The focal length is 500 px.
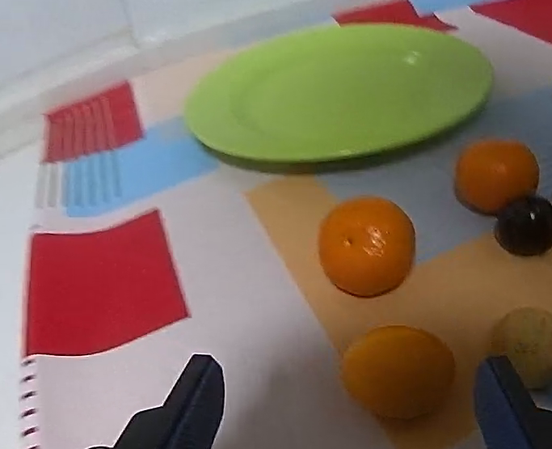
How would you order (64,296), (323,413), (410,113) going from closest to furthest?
(323,413) < (64,296) < (410,113)

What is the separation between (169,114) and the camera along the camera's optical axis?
39.8 centimetres

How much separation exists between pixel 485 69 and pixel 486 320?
20.4cm

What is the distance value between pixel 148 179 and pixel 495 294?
0.752 ft

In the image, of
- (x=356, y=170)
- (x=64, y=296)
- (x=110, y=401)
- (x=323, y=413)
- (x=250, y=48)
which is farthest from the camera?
(x=250, y=48)

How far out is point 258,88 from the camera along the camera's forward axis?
37.5cm

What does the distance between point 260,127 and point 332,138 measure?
0.055 meters

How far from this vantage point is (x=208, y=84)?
1.234 feet

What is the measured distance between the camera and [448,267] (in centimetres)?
20.8

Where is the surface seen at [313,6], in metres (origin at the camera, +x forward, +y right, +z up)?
(0.455, 0.032, 0.214)

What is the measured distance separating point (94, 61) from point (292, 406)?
0.380 m

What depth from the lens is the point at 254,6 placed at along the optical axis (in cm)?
45.0

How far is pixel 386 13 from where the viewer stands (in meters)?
0.458

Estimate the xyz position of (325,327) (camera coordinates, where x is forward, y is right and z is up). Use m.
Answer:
(0.199, 0.020, -0.042)

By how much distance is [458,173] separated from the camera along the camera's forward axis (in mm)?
221

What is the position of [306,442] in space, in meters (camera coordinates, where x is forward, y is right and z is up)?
(0.161, 0.009, -0.076)

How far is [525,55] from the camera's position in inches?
14.35

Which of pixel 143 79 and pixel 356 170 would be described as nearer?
pixel 356 170

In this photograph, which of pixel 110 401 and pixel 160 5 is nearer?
pixel 110 401

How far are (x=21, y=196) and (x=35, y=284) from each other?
0.146 m

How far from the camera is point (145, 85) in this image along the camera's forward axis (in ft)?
1.404

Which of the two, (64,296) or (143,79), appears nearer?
(64,296)

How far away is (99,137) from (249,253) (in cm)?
21.2
